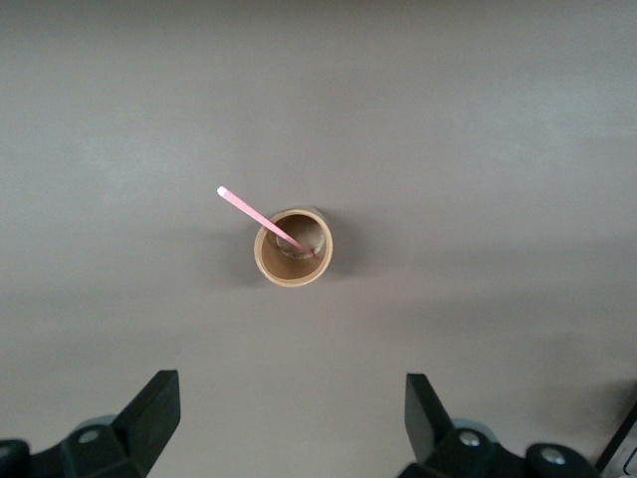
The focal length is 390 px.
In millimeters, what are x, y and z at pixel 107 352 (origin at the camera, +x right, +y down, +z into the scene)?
(-307, 160, 550)

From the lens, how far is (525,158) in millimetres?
508

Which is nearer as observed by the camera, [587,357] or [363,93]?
[363,93]

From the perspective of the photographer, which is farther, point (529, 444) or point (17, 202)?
point (529, 444)

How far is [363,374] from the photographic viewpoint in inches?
21.76

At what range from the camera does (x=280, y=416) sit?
0.563 metres

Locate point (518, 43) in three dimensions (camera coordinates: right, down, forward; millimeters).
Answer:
(252, -252, 487)

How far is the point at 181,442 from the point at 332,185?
441 mm

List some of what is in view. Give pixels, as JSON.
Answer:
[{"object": "chopstick", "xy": [261, 216]}]

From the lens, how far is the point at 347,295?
536 millimetres

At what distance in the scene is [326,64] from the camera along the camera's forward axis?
49.2 cm

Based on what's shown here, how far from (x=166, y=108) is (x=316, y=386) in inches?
17.11

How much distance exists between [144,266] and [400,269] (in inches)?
13.91

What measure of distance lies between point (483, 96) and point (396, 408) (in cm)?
44.9

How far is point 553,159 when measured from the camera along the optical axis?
50.8cm

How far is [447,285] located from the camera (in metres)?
0.533

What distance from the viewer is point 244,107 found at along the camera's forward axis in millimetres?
501

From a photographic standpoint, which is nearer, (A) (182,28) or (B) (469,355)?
(A) (182,28)
